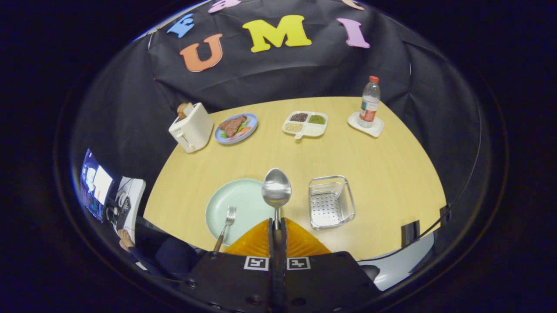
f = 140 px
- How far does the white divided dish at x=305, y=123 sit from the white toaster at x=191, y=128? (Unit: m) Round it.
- 0.44 m
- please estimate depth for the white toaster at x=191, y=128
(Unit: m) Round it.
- 0.45 m
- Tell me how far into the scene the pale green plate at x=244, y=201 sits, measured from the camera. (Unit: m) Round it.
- 0.34 m
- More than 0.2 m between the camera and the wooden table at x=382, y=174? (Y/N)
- Y
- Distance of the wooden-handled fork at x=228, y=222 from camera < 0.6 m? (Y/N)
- Y
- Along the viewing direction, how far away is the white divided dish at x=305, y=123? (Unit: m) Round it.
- 0.50 m
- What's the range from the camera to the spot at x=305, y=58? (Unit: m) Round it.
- 0.57 m
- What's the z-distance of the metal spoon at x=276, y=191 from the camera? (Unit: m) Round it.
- 0.15 m
